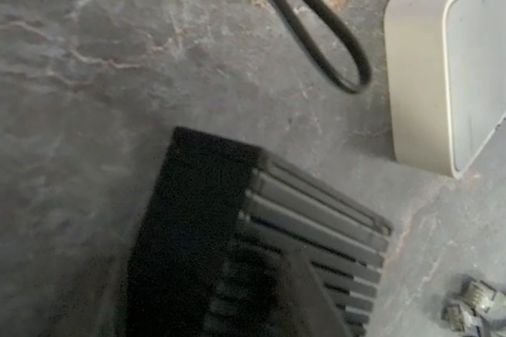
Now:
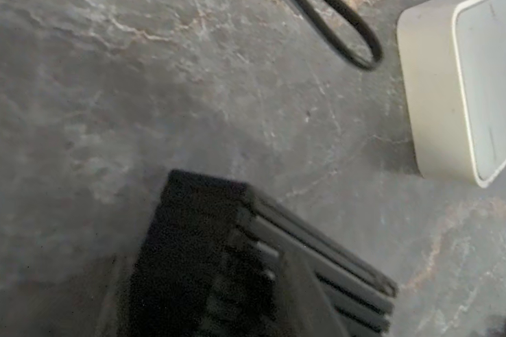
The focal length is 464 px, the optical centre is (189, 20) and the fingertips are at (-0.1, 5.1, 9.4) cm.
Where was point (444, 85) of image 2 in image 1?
[429, 79]
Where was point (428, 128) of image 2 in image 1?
[409, 119]
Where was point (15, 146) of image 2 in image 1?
out of view
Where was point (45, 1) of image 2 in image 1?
out of view
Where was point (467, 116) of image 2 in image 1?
[449, 109]
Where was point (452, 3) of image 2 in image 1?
out of view
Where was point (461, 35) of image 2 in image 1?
[450, 28]
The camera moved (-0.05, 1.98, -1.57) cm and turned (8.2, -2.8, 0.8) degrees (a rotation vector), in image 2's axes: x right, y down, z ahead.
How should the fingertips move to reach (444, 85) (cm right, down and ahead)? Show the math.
Match in image 1: (429, 79)
Lens distortion: small
Corrected for the turn = (429, 79) rotated by (-8.2, 2.8, -0.8) degrees = (467, 147)
Shift in y = 147 - 85 = 62 px
Pixels from centre = 147 - 20 = 127 px
Depth = (focal length × move down - pixels from centre × move ahead) / shift = (464 × 1.98 - 127 × (-1.57)) / 62 = (918.72 - (-199.39)) / 62 = 1118.11 / 62 = 18.0 cm
Right of the camera = (x - centre x) × depth / focal length = (444 - 189) × 18.0 / 464 = 9.9 cm
Down from the camera = (y - centre y) × depth / focal length = (85 - 20) × 18.0 / 464 = 2.5 cm
Offset = (right, down, depth) - fingertips = (9.9, 2.5, 18.0) - (-0.1, 5.1, 9.4) = (10.0, -2.6, 8.6) cm
Would the fingertips close on that exact spot? no
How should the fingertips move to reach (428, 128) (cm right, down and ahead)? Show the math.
Match in image 1: (409, 119)
Lens distortion: small
Corrected for the turn = (409, 119) rotated by (-8.2, 2.8, -0.8) degrees = (450, 191)
Shift in y = 191 - 128 = 63 px
Pixels from centre = 191 - 20 = 171 px
Depth = (focal length × move down - pixels from centre × move ahead) / shift = (464 × 1.98 - 171 × (-1.57)) / 63 = (918.72 - (-268.47)) / 63 = 1187.19 / 63 = 18.8 cm
Right of the camera ≈ 9.6 cm
Down from the camera ≈ 4.1 cm
Offset = (right, down, depth) - fingertips = (9.6, 4.1, 18.8) - (-0.1, 5.1, 9.4) = (9.7, -1.0, 9.4) cm
Would the fingertips close on that exact spot? no
